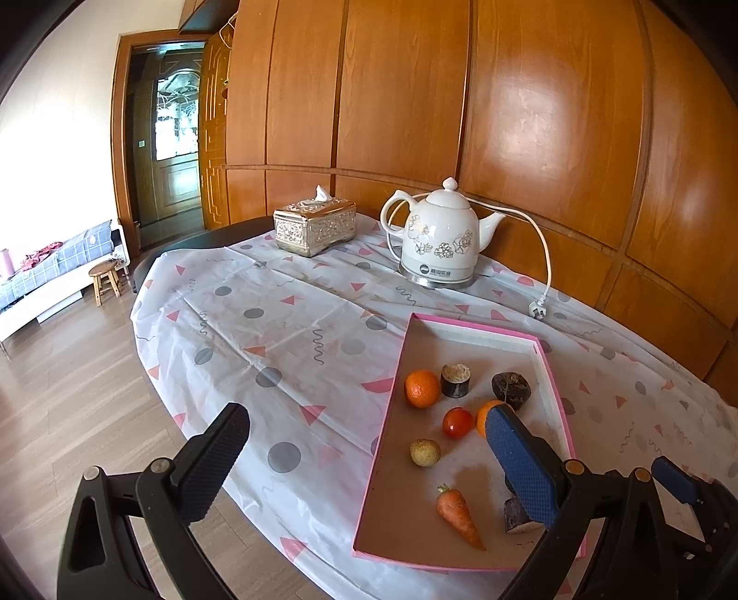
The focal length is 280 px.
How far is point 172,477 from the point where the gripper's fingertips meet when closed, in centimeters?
9.2

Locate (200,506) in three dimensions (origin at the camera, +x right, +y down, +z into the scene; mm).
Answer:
(-50, 55, 61)

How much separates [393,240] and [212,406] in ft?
1.687

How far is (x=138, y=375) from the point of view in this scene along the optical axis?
0.921m

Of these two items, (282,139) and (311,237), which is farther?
(282,139)

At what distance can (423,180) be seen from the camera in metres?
0.599

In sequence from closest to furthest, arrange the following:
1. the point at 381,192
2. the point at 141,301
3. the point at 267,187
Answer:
1. the point at 141,301
2. the point at 381,192
3. the point at 267,187

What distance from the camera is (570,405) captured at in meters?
0.280

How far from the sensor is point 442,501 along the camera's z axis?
0.588 feet

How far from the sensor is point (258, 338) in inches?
13.91

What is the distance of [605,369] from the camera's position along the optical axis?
0.334 metres

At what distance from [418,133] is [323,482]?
0.678m

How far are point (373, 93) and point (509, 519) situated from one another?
0.835m

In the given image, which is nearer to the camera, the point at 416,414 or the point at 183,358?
the point at 416,414

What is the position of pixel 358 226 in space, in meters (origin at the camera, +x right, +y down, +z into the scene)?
(-0.022, -0.252, 0.726)

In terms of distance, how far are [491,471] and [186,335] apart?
41.1cm

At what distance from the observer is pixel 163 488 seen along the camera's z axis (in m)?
0.051

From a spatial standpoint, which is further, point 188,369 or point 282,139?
point 282,139

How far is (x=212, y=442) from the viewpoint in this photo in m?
0.076

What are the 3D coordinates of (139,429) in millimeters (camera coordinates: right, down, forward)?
(-817, 391, 721)

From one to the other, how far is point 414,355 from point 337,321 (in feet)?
0.398

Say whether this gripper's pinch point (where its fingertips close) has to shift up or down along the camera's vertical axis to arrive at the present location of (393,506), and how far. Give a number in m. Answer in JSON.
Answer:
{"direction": "down", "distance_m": 0.111}

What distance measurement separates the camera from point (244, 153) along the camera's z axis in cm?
97.7

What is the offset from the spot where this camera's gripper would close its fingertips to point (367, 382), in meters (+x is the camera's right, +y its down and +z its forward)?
(0.001, 0.032, 0.176)

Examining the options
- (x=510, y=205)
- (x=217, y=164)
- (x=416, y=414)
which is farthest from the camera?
(x=217, y=164)

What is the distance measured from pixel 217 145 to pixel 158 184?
2.035 meters

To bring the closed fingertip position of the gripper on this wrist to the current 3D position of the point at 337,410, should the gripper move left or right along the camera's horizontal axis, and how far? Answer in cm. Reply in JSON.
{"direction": "left", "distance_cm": 2.9}
